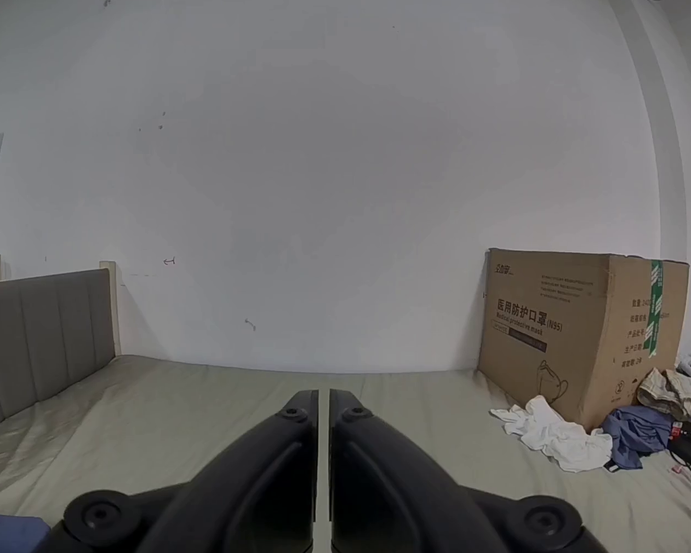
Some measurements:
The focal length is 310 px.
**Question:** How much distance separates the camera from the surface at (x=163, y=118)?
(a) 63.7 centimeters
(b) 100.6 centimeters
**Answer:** b

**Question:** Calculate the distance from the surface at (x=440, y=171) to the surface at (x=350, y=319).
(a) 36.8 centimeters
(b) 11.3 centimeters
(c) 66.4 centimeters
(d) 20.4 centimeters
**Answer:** c

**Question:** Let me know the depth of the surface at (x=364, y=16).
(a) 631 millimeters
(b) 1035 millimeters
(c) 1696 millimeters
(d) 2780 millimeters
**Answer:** b

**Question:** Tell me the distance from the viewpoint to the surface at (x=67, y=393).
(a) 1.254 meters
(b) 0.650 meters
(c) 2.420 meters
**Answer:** b

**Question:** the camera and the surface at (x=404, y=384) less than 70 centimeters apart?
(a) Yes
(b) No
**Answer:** b

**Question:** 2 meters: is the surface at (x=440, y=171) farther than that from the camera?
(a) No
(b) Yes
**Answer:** a

